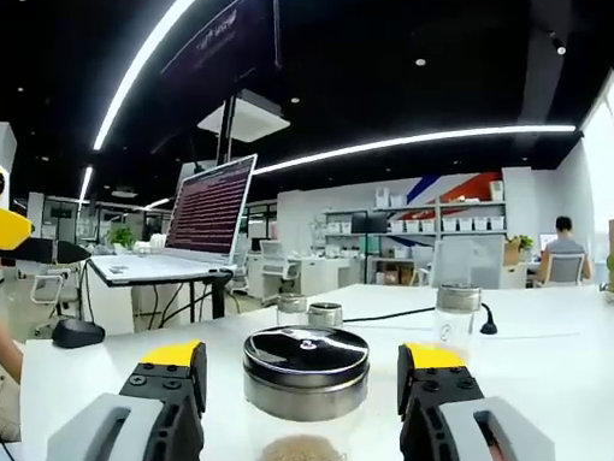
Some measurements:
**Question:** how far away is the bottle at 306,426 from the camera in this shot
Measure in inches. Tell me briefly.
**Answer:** About 3.1 inches from the camera.

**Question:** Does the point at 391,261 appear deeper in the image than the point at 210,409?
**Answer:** Yes

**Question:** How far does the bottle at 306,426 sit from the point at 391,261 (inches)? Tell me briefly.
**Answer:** About 212.9 inches.

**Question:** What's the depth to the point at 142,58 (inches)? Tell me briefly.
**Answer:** Around 60.6 inches.

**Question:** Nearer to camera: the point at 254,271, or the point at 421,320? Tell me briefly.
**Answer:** That would be the point at 421,320.

